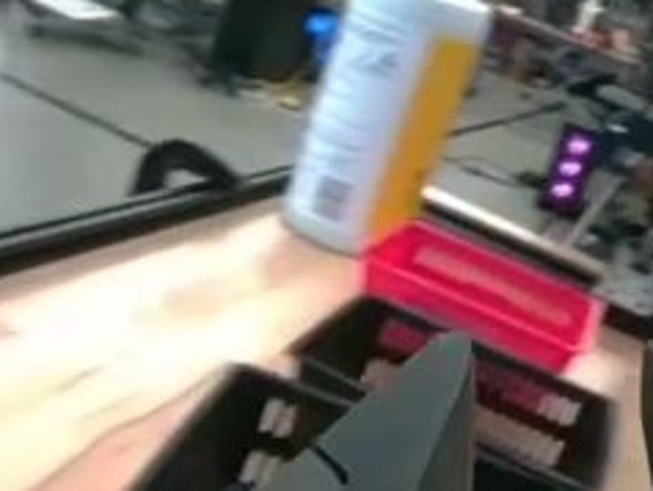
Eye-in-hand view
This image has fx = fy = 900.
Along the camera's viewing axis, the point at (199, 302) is 21 inches out.
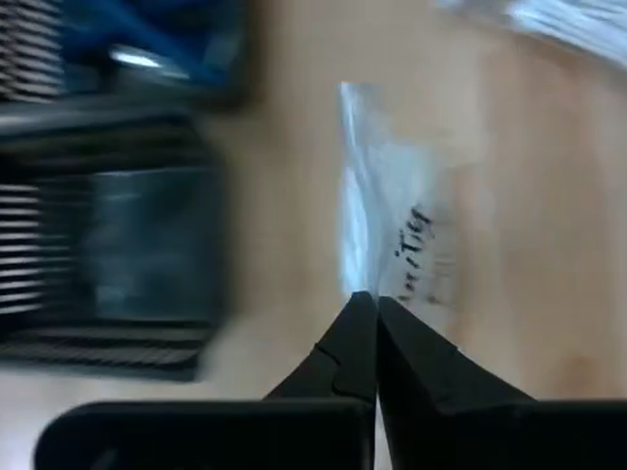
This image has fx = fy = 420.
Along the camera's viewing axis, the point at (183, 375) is 7 inches out.
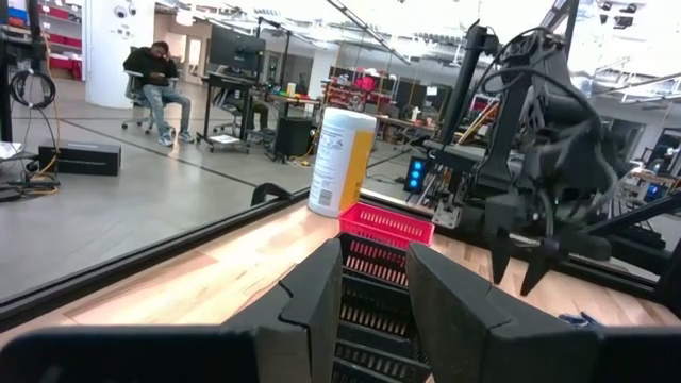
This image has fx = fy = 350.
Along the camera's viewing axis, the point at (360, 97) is 159 inches out.
